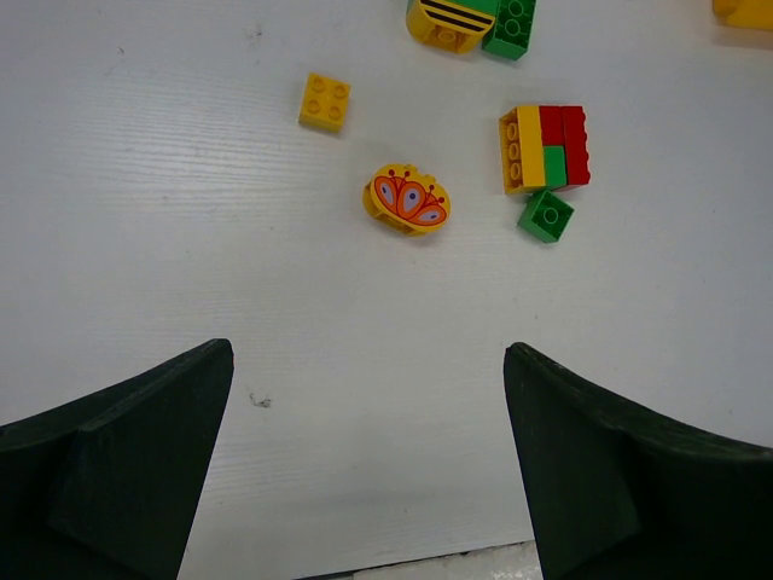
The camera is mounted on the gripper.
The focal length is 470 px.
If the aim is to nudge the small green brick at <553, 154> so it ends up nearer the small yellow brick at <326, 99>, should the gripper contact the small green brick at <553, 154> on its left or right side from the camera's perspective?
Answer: right
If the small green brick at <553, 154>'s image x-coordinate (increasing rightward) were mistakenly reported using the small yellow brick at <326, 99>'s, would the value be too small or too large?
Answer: too small
